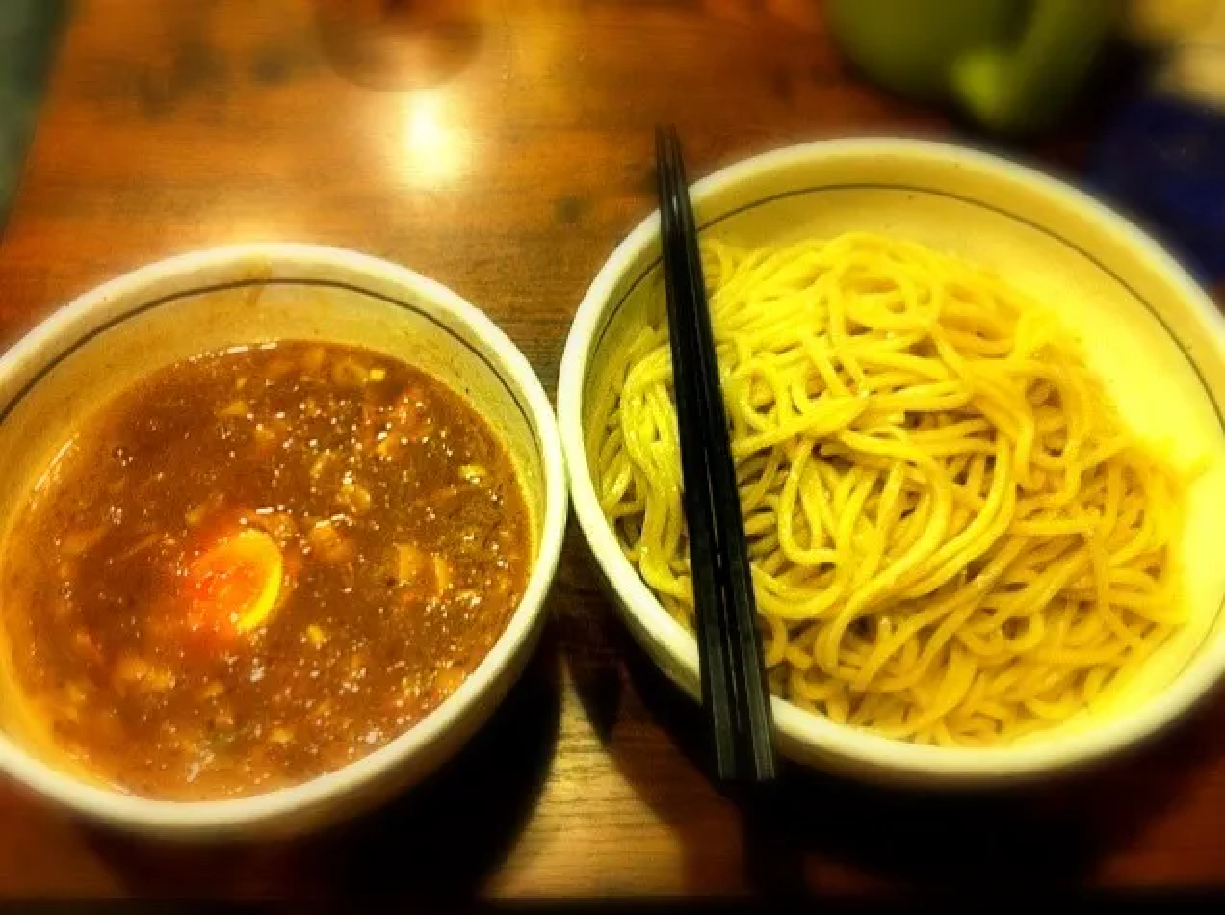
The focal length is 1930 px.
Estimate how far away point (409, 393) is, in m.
0.636
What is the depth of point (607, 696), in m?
0.633
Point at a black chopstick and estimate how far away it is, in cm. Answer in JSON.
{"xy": [713, 497], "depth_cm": 58.8}
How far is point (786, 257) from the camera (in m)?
0.685
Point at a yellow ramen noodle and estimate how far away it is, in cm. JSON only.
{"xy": [906, 488], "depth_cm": 62.9}
